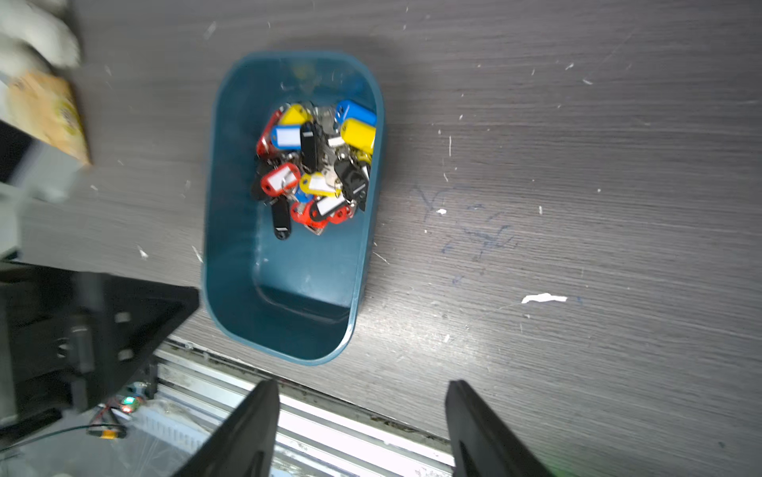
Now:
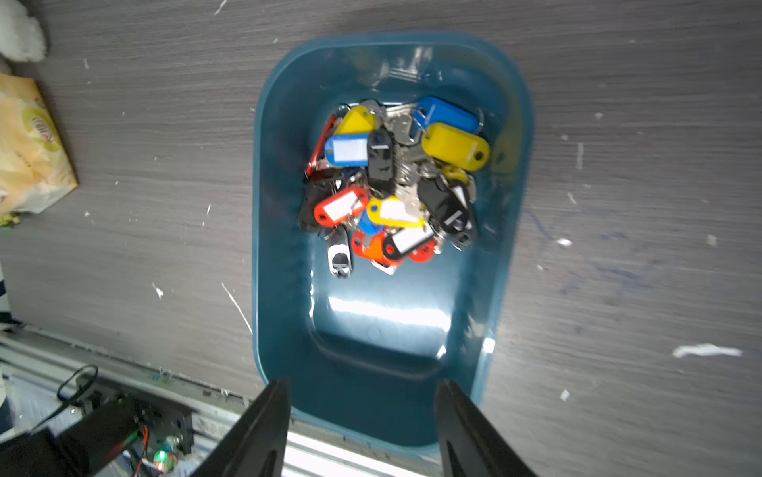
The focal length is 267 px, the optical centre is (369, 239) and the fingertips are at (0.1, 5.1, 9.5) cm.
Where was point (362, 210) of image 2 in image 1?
[297, 183]
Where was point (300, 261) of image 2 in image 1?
[249, 224]
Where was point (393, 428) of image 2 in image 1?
[304, 352]
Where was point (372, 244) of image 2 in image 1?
[304, 211]
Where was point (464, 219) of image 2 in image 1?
[366, 190]
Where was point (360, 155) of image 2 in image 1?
[296, 141]
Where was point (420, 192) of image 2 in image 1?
[336, 169]
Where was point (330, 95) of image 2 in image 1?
[277, 96]
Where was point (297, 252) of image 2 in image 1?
[248, 217]
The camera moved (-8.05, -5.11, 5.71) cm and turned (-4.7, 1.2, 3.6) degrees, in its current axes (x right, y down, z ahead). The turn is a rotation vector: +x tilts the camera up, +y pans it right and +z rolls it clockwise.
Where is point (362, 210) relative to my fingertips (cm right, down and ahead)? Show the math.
Same point in image 1: (297, 183)
Lens distortion: small
With the camera's turn undone = (297, 183) rotated by (4.7, -1.2, -3.6) degrees = (285, 164)
Shift in x = 285 − 362 = -77 px
Pixels from centre = 285 − 369 = -84 px
Depth = (focal length × move right − pixels from centre × move ahead) / shift = (267 × (-8.05) − (-84) × 5.71) / (-77) = (-2149.35 − (-479.64)) / (-77) = -1669.71 / (-77) = 21.7 cm
Right of the camera = (x − centre x) × depth / focal length = (362 − 369) × 21.7 / 267 = -0.6 cm
Down from the camera = (y − centre y) × depth / focal length = (210 − 239) × 21.7 / 267 = -2.4 cm
From the fingertips = (right, down, depth) − fingertips = (-0.6, -2.4, 21.7) − (0.1, 5.1, 9.5) = (-0.7, -7.5, 12.2) cm
If I closed now, would that point be between the fingertips? no
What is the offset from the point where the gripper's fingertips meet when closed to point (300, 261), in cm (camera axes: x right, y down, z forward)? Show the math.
Same point in image 1: (249, 224)
Lens distortion: small
With the camera's turn undone = (249, 224) rotated by (4.7, -1.2, -3.6) degrees = (240, 210)
Shift in x = 240 − 300 = -60 px
Pixels from centre = 240 − 369 = -129 px
Depth = (focal length × move right − pixels from centre × move ahead) / shift = (267 × (-8.05) − (-129) × 5.71) / (-60) = (-2149.35 − (-736.59)) / (-60) = -1412.76 / (-60) = 23.5 cm
Right of the camera = (x − centre x) × depth / focal length = (300 − 369) × 23.5 / 267 = -6.1 cm
Down from the camera = (y − centre y) × depth / focal length = (261 − 239) × 23.5 / 267 = 1.9 cm
From the fingertips = (right, down, depth) − fingertips = (-6.1, 1.9, 23.5) − (0.1, 5.1, 9.5) = (-6.2, -3.2, 14.0) cm
If I closed now, would that point be between the fingertips? no
